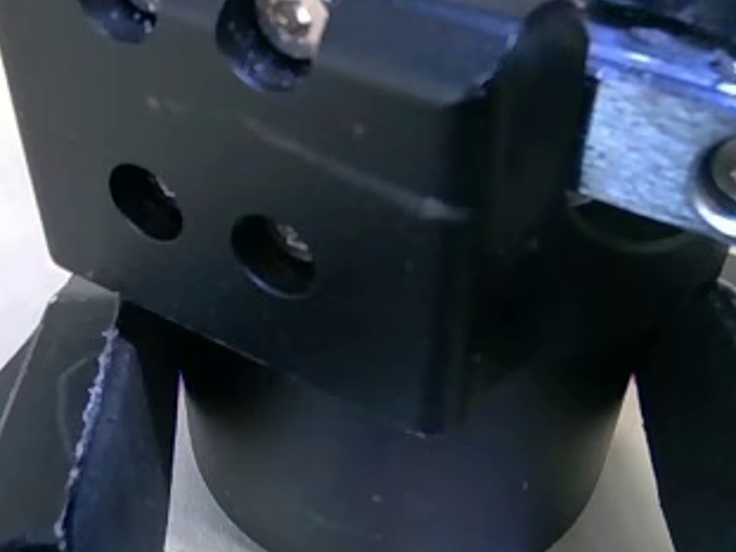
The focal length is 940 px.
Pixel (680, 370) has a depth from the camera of 81 mm.
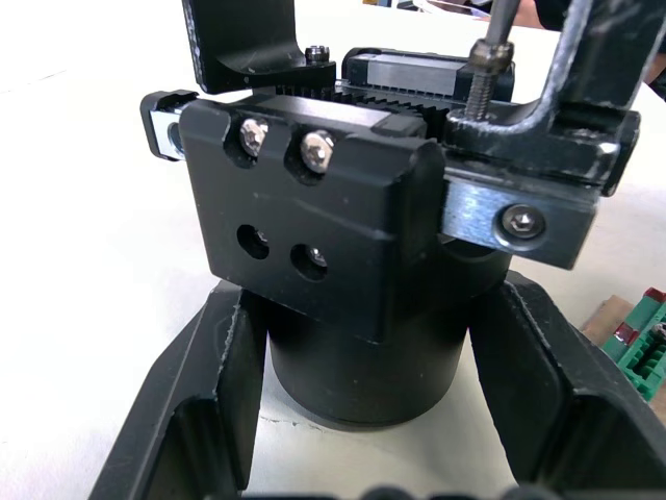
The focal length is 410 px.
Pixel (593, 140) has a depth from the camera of 52 mm.
